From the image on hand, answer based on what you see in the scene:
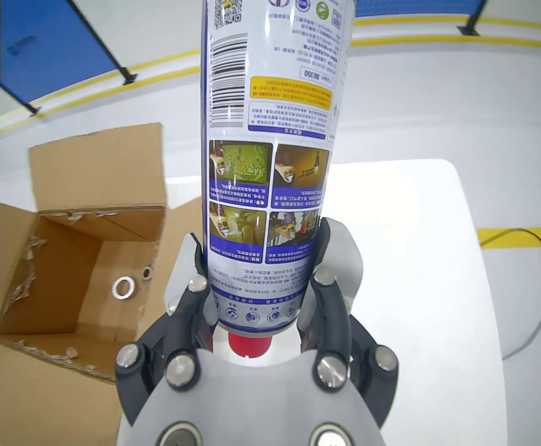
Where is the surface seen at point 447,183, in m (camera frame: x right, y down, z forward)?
(0.365, -0.078, 0.392)

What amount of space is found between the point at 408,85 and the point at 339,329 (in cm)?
177.3

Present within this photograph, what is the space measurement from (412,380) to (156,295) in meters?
0.40

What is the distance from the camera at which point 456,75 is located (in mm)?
1230

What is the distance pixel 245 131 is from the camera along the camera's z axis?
0.07 metres

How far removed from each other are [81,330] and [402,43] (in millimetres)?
2369

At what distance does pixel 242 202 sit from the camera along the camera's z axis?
0.261ft

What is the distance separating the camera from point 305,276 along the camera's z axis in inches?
4.01

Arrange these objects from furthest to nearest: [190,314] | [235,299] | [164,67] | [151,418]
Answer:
1. [164,67]
2. [235,299]
3. [190,314]
4. [151,418]

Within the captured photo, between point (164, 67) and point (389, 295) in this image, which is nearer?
point (389, 295)

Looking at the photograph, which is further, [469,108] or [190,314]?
[469,108]

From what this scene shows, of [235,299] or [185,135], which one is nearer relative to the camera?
[235,299]

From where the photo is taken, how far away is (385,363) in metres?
0.06

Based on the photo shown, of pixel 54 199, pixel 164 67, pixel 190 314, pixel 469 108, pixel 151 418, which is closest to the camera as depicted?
pixel 151 418

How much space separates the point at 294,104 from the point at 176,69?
218.0 centimetres

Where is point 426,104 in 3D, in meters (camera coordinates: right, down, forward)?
(0.986, -0.725, 1.182)

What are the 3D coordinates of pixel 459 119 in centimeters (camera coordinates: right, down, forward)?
(113.3, -60.4, 110.3)

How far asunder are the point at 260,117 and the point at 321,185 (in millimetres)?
38

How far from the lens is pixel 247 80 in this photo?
0.219ft

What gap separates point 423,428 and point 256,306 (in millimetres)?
399

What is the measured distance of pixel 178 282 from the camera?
89 mm

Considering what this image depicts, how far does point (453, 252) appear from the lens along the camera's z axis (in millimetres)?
348

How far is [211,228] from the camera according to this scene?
0.300 feet
